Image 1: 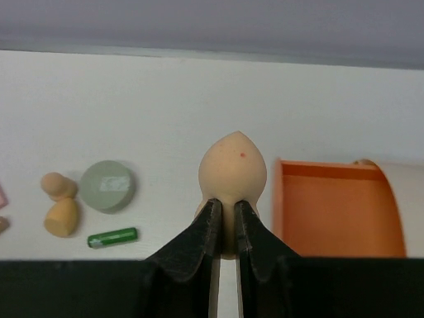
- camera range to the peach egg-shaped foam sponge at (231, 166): 15.5 centimeters
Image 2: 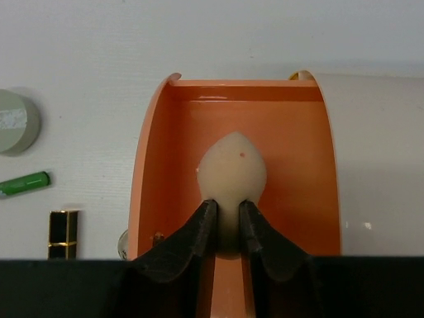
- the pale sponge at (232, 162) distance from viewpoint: 15.6 centimeters
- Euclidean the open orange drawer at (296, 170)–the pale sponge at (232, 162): 6.2 centimeters
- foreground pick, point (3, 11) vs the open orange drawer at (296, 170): the open orange drawer at (296, 170)
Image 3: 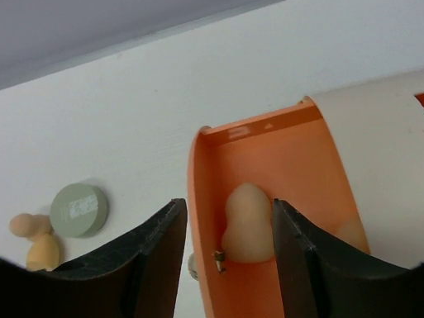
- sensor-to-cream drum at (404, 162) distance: 15.9 centimeters
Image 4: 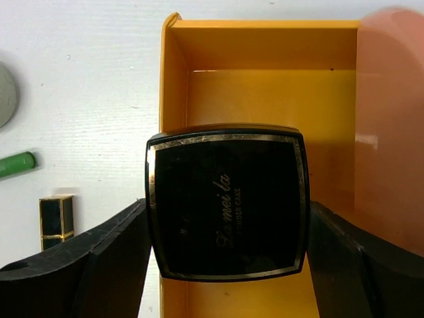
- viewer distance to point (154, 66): 32.9 centimeters
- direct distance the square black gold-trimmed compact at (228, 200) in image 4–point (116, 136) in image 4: 23.0 centimeters
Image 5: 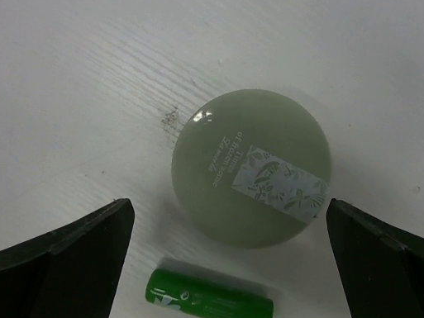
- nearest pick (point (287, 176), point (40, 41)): point (287, 176)
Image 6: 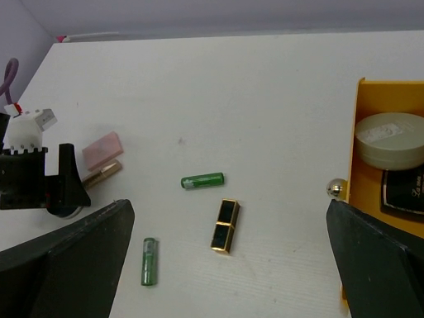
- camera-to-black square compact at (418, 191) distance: 30.4 centimeters
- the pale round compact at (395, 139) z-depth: 31.0 centimeters
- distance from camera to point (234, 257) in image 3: 21.9 centimeters
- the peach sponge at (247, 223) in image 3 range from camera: 21.6 centimeters
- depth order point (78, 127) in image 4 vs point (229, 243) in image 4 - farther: point (78, 127) in image 4
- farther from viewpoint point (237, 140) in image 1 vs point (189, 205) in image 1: point (189, 205) in image 1
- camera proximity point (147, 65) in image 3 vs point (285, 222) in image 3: point (285, 222) in image 3
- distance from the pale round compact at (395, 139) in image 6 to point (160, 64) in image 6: 51.6 centimeters
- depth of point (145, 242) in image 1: 47.6 centimeters
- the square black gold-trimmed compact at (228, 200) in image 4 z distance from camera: 12.9 centimeters
